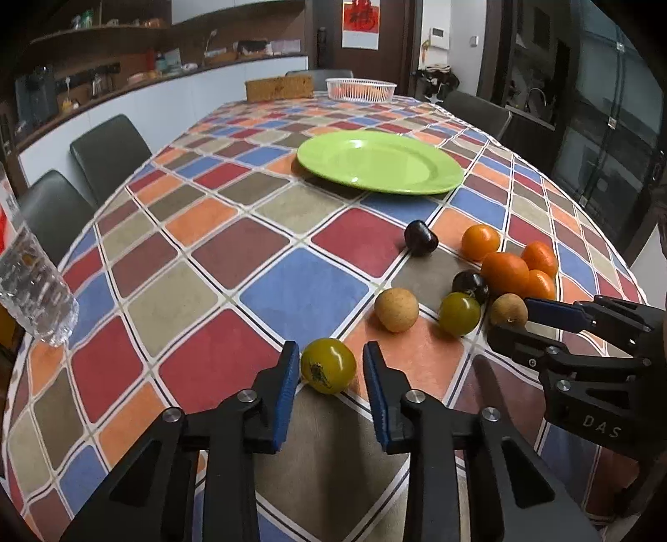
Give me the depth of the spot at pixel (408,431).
It's 68 mm away.
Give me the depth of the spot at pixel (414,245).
It's 192 mm away.
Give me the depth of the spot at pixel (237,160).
It's 340 mm away.
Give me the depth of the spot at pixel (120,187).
It's 326 mm away.
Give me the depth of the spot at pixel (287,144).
It's 380 mm away.
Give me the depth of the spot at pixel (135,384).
It's 122 mm away.
